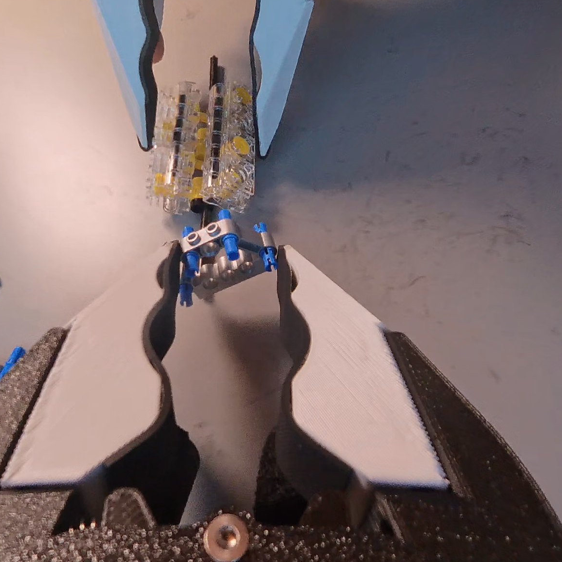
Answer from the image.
The point at <352, 521> is at a depth of 6.7 cm.
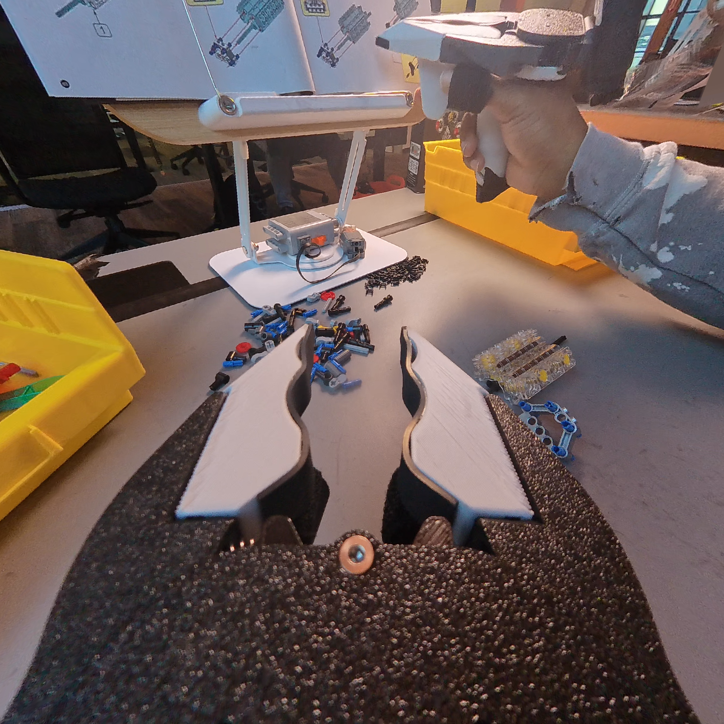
The point at <580, 189> is at a depth of 26.1 cm.
